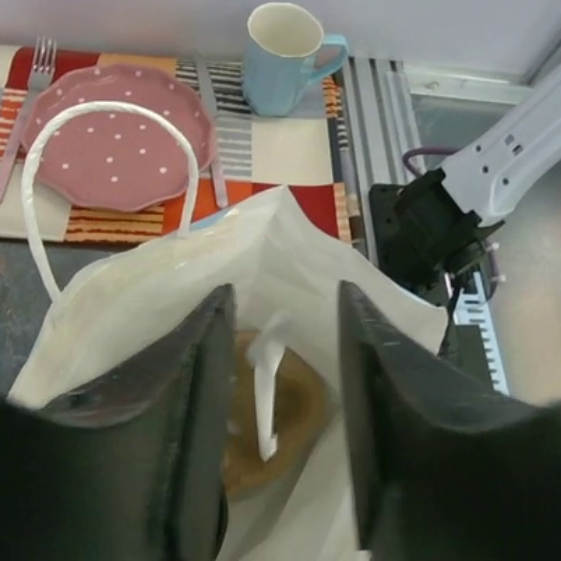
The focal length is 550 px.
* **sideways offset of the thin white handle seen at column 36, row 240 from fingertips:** 10.1 cm to the left.
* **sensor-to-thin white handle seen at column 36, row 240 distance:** 22.0 cm.
